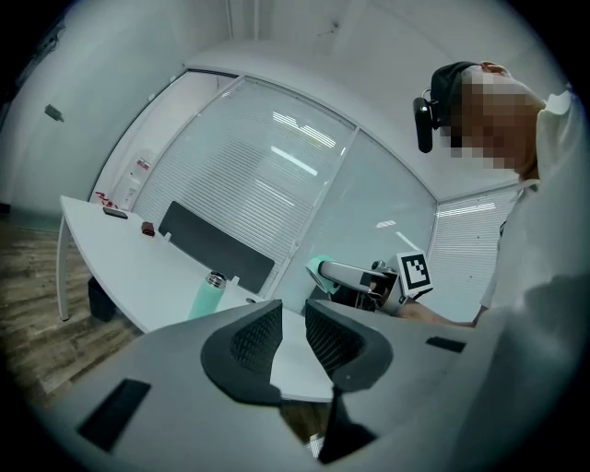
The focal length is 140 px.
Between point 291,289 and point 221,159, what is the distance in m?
1.03

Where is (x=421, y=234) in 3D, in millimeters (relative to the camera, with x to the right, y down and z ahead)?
(1257, 6, 1095)

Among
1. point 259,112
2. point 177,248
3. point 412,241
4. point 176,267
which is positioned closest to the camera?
point 176,267

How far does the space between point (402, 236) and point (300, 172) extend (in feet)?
3.34

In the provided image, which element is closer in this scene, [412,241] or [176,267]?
[176,267]

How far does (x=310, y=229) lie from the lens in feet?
3.03

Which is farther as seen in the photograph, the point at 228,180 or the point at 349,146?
the point at 349,146

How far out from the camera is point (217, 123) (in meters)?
0.85

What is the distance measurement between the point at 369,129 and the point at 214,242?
1.62 meters

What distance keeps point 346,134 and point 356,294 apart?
4.344 ft

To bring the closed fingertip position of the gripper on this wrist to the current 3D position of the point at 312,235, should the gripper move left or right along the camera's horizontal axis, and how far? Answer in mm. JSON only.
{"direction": "right", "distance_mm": 109}

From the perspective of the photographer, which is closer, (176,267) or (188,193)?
(176,267)

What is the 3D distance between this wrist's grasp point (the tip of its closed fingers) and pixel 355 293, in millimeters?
170

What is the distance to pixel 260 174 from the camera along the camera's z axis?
892 mm

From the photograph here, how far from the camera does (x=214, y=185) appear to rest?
83.4 centimetres

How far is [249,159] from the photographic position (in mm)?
884

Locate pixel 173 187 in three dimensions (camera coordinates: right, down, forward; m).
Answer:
(-0.858, -0.330, 0.778)

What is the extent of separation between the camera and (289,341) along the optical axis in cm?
52.1

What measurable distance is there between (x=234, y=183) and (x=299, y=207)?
0.46 meters

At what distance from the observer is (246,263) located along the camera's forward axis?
0.81m

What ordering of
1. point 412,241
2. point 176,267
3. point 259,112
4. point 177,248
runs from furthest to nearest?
point 412,241, point 259,112, point 177,248, point 176,267

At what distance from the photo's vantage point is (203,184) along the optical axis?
0.82 meters

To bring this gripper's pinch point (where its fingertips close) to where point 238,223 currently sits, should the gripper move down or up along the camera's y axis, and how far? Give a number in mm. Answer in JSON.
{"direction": "up", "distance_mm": 120}

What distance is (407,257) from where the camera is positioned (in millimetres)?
184

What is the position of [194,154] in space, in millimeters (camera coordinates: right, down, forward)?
(-743, -590, 813)

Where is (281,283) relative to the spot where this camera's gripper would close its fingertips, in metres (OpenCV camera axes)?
(-0.093, 0.270, 0.764)

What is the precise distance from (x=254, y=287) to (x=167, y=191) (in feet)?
3.03
